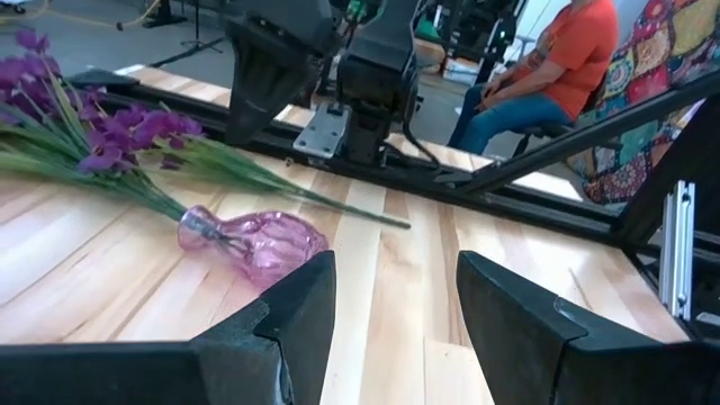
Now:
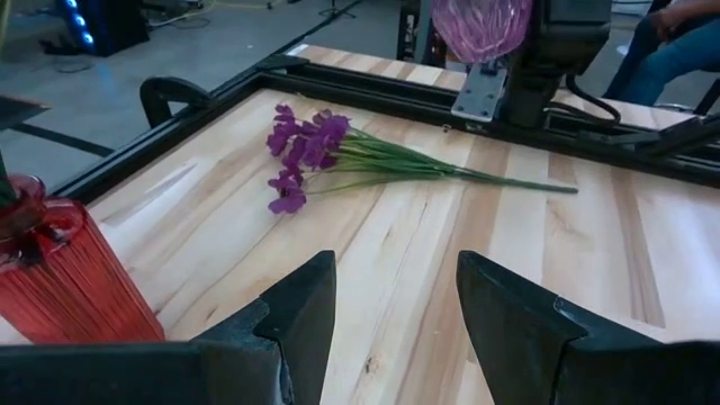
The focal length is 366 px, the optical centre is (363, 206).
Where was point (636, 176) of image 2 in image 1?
[456, 210]
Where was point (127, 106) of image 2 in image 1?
out of view
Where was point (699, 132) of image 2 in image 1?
[498, 174]
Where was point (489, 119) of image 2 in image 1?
[331, 155]
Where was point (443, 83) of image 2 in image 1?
[290, 119]
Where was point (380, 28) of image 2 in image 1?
hidden
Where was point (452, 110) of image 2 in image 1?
[294, 144]
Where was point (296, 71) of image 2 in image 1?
[119, 90]
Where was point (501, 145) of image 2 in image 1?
[341, 180]
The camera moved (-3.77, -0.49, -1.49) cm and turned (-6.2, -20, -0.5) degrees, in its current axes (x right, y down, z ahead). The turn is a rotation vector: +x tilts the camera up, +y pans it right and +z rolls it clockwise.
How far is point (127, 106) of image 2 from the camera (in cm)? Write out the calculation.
Match in image 1: out of view, so can't triangulate
Depth by eye ≈ 221.1 cm
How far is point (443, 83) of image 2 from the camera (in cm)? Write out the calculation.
Match in image 1: (290, 119)
Lens distortion: small
Without the rotation = (290, 119) rotated by (6.2, 20, 0.5) degrees = (420, 76)
Disparity in x = 420 − 443 = -23 px
Pixels from centre = 420 − 363 = 57 px
Depth = (focal length × move right − pixels from centre × move ahead) / disparity = (366 × (-3.77) − 57 × (-1.49)) / (-23) = (-1379.82 − (-84.93)) / (-23) = -1294.89 / (-23) = 56.3 cm
